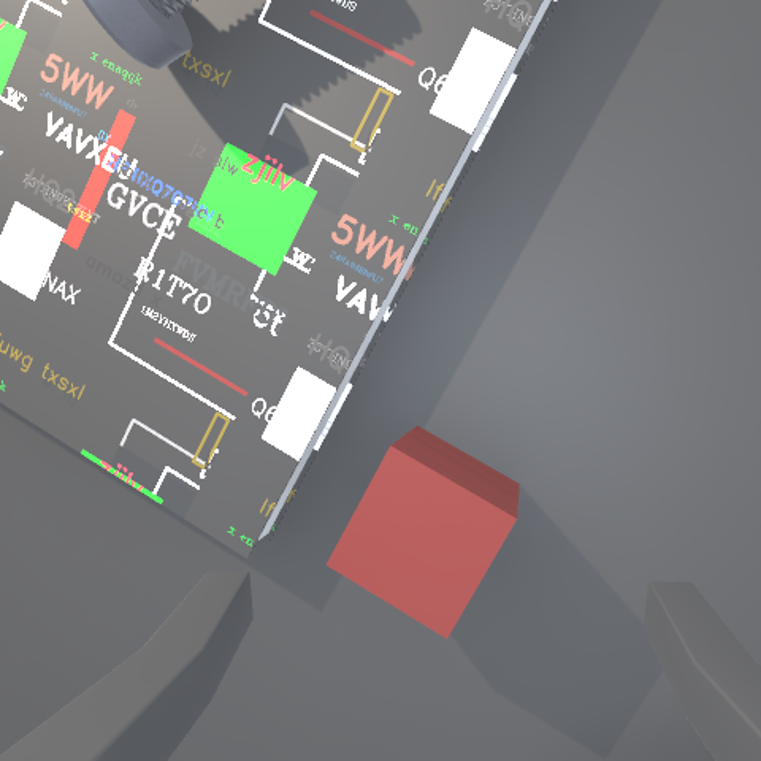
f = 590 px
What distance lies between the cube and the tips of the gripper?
1.8 cm
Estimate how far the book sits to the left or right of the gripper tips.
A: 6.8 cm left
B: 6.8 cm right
A: 6.8 cm left
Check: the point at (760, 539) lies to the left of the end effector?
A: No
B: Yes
A: No
